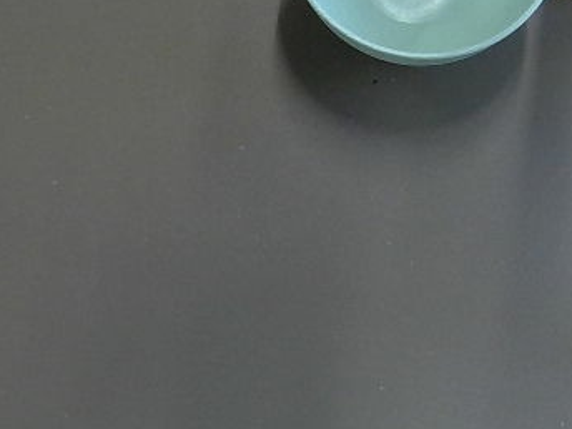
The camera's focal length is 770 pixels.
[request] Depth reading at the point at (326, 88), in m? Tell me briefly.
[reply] 0.412 m.
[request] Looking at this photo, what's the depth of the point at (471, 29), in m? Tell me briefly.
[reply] 0.389 m or so.
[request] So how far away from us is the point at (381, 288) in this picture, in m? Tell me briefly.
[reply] The point at (381, 288) sits about 0.395 m away.
